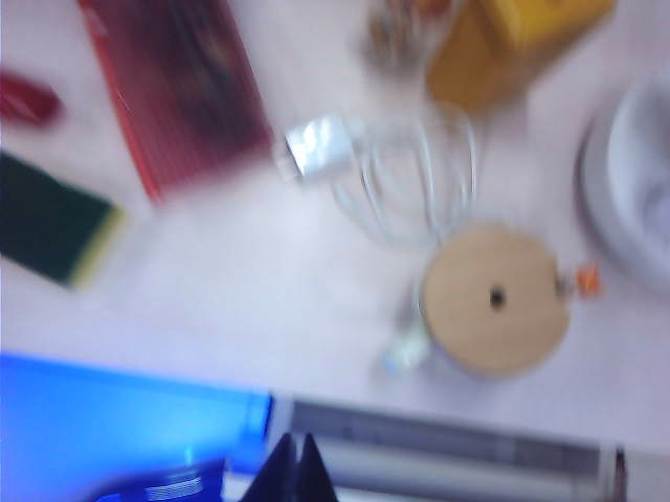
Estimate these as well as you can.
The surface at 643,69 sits 0.448 meters from the camera.
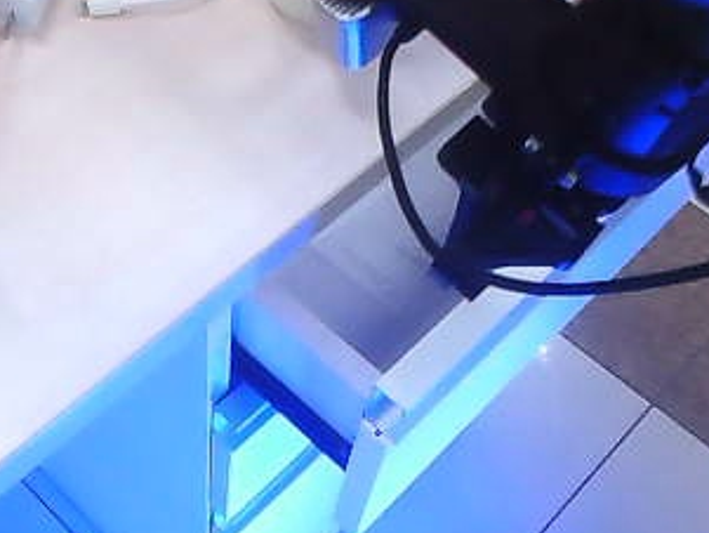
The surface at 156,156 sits 0.513 meters from the camera.
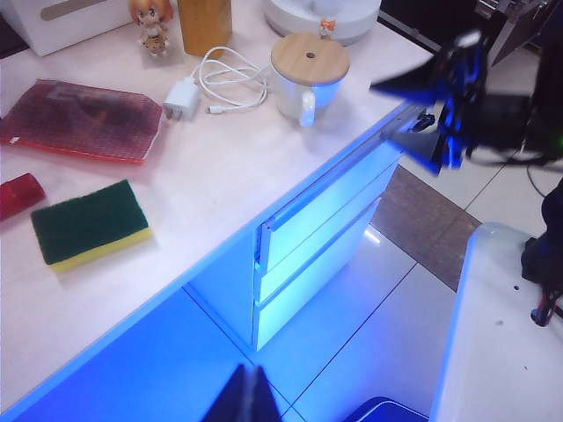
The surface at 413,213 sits 1.526 meters from the camera.
